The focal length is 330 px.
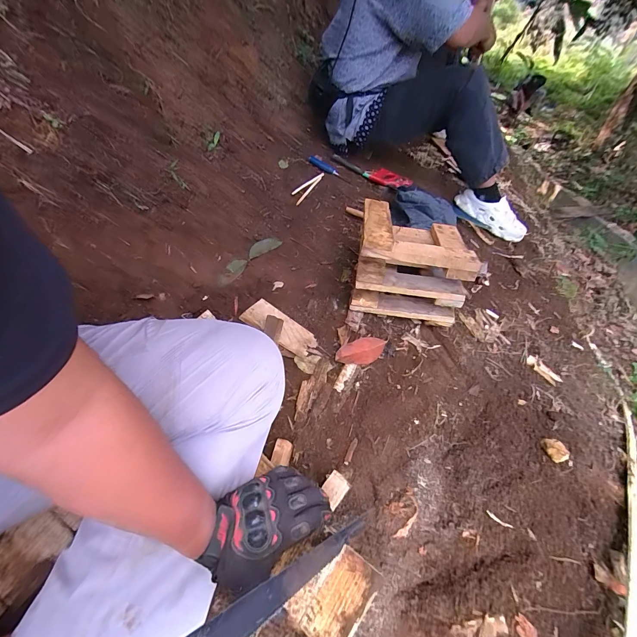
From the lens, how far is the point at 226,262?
2.713ft

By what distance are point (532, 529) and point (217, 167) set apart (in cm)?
114.7

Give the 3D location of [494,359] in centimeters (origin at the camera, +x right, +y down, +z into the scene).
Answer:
(41.9, 9.8, 78.0)

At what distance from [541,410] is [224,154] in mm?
1122

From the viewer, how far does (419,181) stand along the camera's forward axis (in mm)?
1313

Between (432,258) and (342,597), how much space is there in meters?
0.563

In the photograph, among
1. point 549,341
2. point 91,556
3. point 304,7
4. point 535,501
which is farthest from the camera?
point 304,7

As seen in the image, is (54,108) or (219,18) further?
(219,18)

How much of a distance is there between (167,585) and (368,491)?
308 millimetres

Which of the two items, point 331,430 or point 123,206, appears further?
point 123,206

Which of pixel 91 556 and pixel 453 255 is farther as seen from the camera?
pixel 453 255

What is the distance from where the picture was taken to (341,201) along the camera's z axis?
3.647 feet

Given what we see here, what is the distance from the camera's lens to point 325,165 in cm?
120.9

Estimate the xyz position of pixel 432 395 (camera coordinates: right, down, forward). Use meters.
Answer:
(0.235, 0.159, 0.672)

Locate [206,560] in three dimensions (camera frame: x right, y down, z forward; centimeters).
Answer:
(-12.8, 27.5, 37.2)

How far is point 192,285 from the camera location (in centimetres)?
76.3

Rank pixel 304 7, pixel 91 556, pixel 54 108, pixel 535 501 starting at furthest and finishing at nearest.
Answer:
pixel 304 7, pixel 54 108, pixel 535 501, pixel 91 556

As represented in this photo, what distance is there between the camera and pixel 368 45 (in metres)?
1.048

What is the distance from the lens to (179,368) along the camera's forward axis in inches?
15.48

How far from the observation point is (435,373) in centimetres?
70.4

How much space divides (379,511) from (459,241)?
0.610 m

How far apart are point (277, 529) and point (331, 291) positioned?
563 millimetres

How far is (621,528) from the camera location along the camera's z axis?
2.075ft
